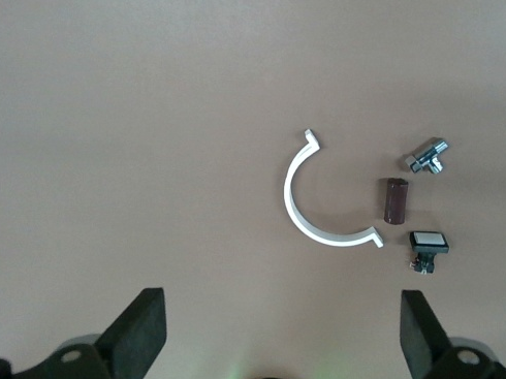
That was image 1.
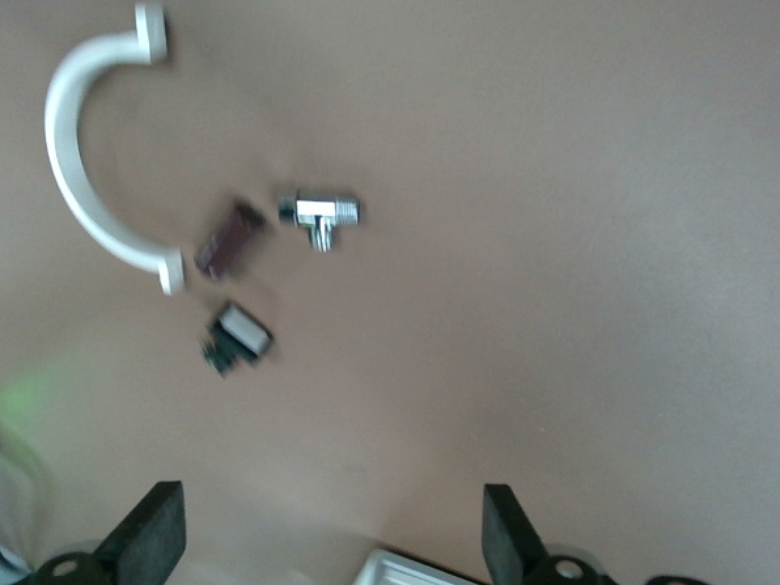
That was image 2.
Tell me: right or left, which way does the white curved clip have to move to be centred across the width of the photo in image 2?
right

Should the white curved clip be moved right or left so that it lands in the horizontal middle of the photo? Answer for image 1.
left

